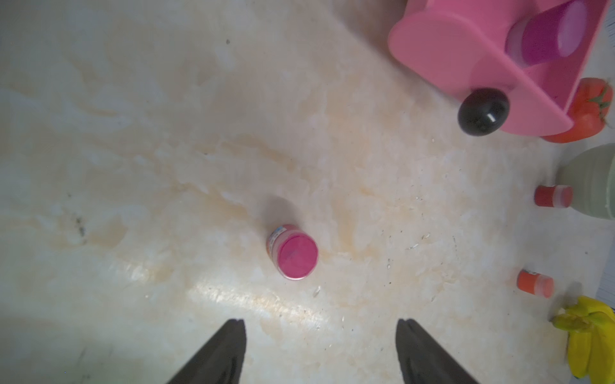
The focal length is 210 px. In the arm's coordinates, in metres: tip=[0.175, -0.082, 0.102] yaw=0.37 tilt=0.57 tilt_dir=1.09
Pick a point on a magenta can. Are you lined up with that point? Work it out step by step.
Magenta can: pixel (291, 245)
Where the gripper would land: (277, 271)
Offset right in the image ≈ 0.011 m
Offset up in the image ≈ 0.015 m
Image right, in the arm's axes = (cos(yaw), sin(yaw)) = (cos(0.37), sin(0.37)) = (0.932, 0.362)
Image up, in the arm's axes = (-sin(yaw), cos(yaw)) = (-0.362, 0.932)
Move = offset right × image right + offset up × image up = 0.011 × (0.932, 0.362) + 0.015 × (-0.362, 0.932) = (0.005, 0.018) m
Goal = tip + move = (0.175, -0.082) + (0.005, 0.018) = (0.180, -0.064) m
Length of the move = √(0.005² + 0.018²) = 0.019 m
Lined up (within 0.02 m)? 0.019 < 0.02, so yes
